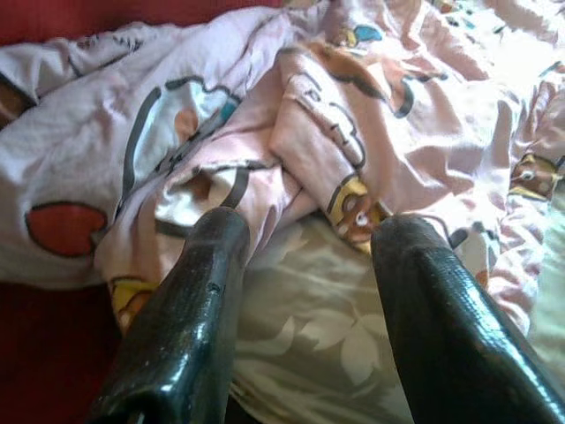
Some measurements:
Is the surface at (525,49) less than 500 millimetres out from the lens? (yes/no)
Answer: No
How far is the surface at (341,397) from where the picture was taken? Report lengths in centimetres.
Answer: It's 31 centimetres away.
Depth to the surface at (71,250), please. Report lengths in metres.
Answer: 0.32 metres from the camera.
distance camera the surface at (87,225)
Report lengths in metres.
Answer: That's 0.31 metres.
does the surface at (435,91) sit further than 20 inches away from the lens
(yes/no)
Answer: No
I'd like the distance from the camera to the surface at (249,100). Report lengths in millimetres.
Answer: Roughly 377 millimetres from the viewpoint.
